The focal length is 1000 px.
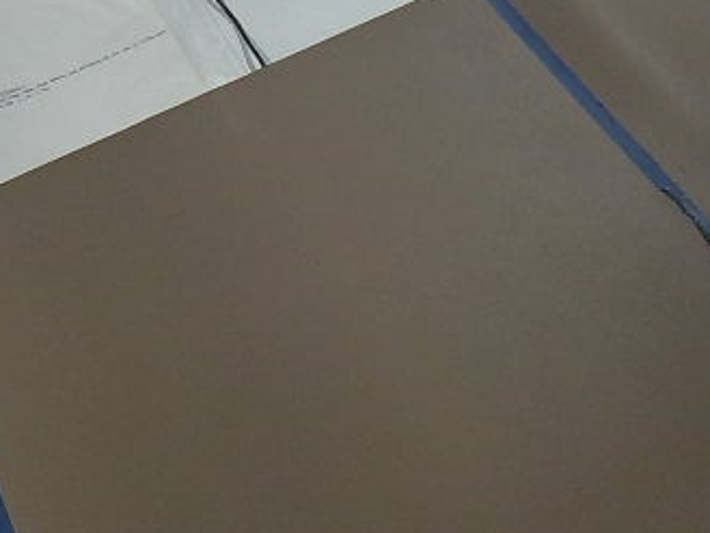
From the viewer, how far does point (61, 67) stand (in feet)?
2.579

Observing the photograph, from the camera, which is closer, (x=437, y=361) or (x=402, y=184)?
(x=437, y=361)

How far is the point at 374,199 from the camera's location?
58.3 cm

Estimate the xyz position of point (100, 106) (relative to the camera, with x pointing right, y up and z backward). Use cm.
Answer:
(-19.5, 12.3, -76.3)

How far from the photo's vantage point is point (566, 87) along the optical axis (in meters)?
0.625

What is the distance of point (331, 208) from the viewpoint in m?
0.581

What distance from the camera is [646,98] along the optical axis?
618mm

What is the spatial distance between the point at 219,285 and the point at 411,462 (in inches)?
5.76

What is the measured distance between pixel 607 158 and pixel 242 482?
280mm

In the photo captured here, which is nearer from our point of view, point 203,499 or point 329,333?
point 203,499

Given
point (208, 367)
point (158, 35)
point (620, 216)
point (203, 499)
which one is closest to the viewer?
point (203, 499)

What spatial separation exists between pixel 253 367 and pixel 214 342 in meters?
0.027

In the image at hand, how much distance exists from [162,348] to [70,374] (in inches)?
2.04

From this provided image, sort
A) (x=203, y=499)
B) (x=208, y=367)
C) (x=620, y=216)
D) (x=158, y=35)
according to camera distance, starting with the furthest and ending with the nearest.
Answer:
(x=158, y=35)
(x=620, y=216)
(x=208, y=367)
(x=203, y=499)

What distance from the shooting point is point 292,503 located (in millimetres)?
488

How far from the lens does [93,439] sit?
0.507m

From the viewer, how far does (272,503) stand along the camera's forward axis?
0.488 metres

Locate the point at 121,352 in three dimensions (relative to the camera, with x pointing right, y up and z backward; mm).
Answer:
(-126, -47, -534)

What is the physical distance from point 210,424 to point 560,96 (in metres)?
0.289

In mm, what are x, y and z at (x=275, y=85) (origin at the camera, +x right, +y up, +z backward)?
(-50, 113, -631)

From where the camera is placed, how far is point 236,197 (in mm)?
586

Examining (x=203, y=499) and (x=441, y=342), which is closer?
(x=203, y=499)

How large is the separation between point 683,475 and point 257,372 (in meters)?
0.215
